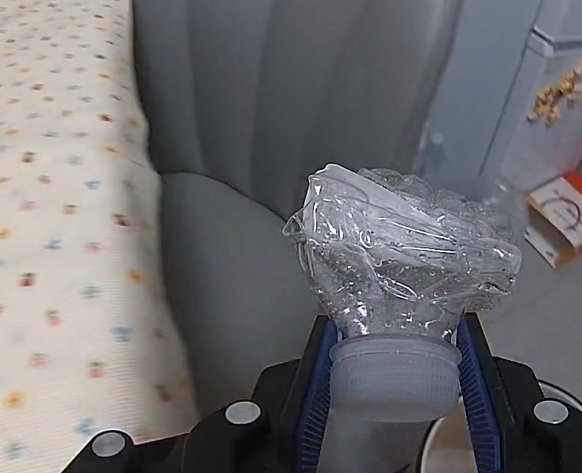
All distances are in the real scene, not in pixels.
* **pixel (253,455) distance from pixel (538,186):** 49.6 inches.
* **pixel (17,209) or pixel (16,93) in front:** Pixel (17,209).
* **est. distance pixel (17,209) to pixel (16,93):** 5.0 inches.
* **pixel (538,186) distance to camera:** 43.9 inches.
* **distance from pixel (395,254) to pixel (522,31):** 34.5 inches.
* **viewer distance to pixel (396,228):** 4.5 inches.
